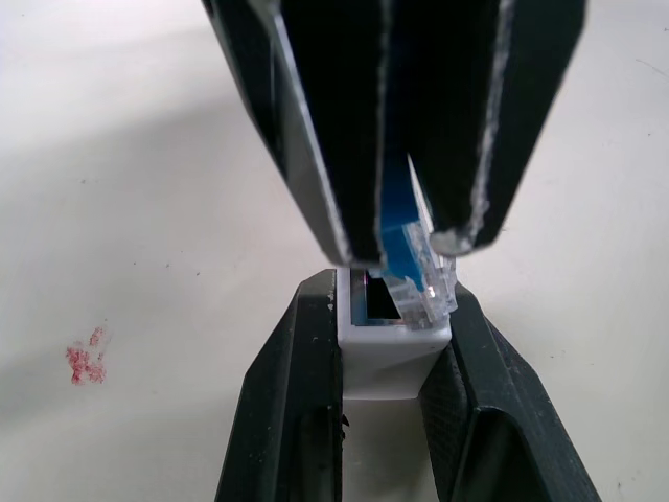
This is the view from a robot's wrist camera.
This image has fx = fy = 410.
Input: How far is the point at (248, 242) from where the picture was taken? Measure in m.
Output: ~0.122m
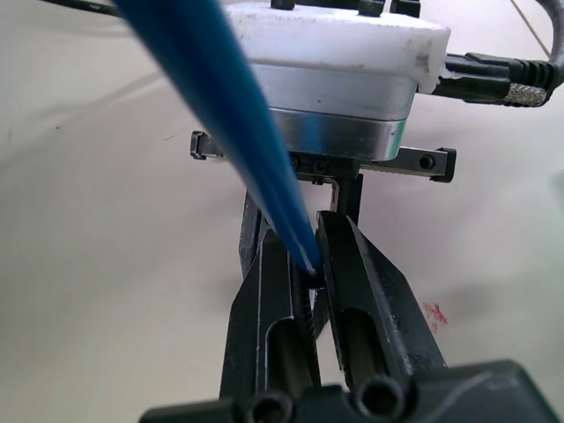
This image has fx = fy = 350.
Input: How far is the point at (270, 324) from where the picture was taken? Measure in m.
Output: ~0.063m
